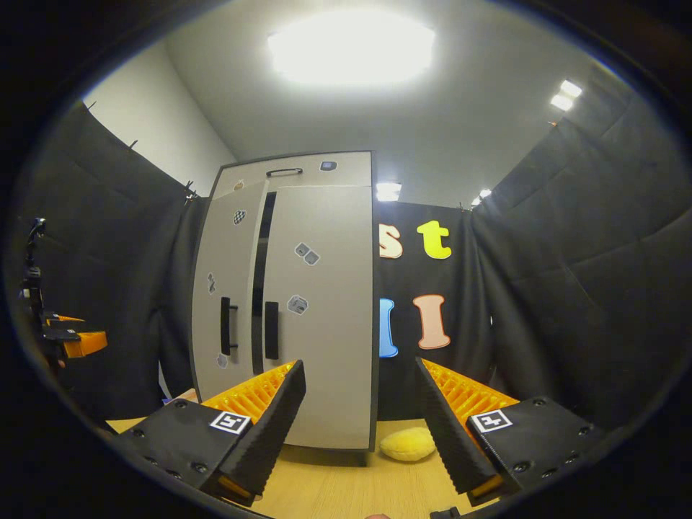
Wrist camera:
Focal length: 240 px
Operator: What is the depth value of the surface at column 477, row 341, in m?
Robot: 0.944 m from the camera.
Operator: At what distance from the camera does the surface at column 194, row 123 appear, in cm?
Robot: The depth is 154.4 cm.
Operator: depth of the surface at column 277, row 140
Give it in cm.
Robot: It's roughly 210.9 cm from the lens.
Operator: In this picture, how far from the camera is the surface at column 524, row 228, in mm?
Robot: It's 772 mm away.
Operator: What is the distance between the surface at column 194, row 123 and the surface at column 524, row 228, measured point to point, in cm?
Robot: Somewhere around 285.8 cm.
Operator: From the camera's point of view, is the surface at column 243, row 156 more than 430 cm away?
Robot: no
